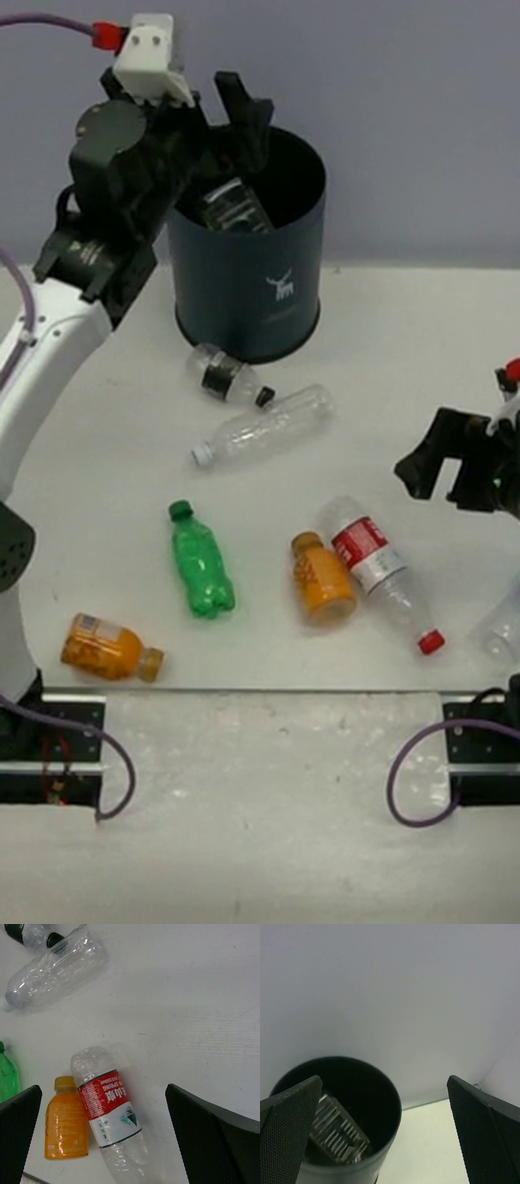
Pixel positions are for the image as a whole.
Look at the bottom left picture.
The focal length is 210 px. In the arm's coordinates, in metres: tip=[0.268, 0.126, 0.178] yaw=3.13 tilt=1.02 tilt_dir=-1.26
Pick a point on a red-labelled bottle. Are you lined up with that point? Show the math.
Red-labelled bottle: pixel (109, 1108)
Where the gripper would land if lowered vertically: (158, 1077)
Gap right in the picture ≈ -0.048 m
Gap up in the picture ≈ -0.038 m
Picture right, in the arm's axes = (cos(yaw), sin(yaw)) = (cos(3.13), sin(3.13)) = (-1.000, 0.012)
Picture up, in the arm's axes = (-sin(yaw), cos(yaw)) = (-0.012, -1.000)
Move = gap right × picture right + gap up × picture up = -0.048 × (-1.000, 0.012) + (-0.038) × (-0.012, -1.000) = (0.048, 0.037) m
Goal = tip + move = (0.268, 0.126) + (0.048, 0.037) = (0.316, 0.163) m
Length of the move = √(0.048² + 0.037²) = 0.061 m
Lined up (within 0.02 m)? 0.061 ≥ 0.02, so no
